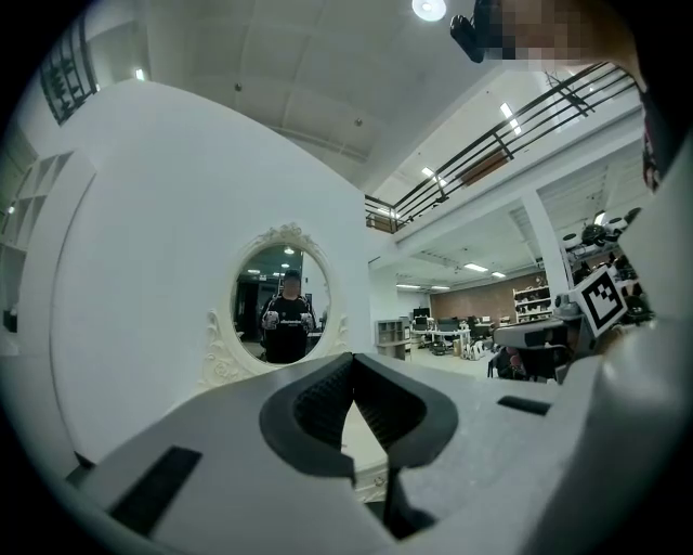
Give me the depth of the spot at pixel (387, 139). [cm] A rough figure will do.
=> 341
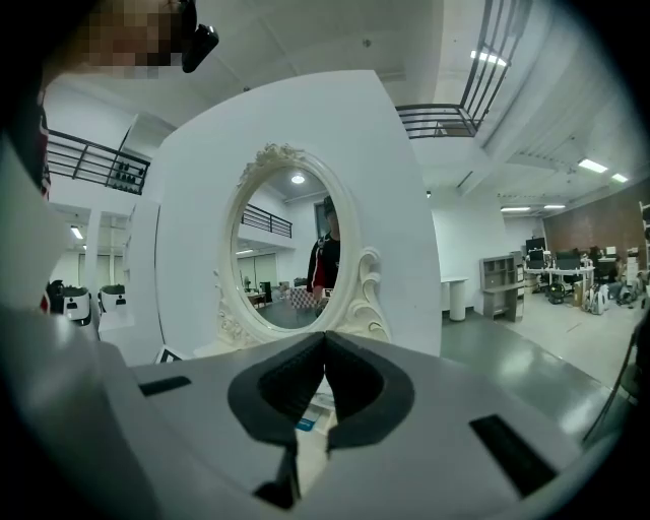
Give me the depth of the spot at pixel (420, 149). [cm] A rough figure will do.
=> 180
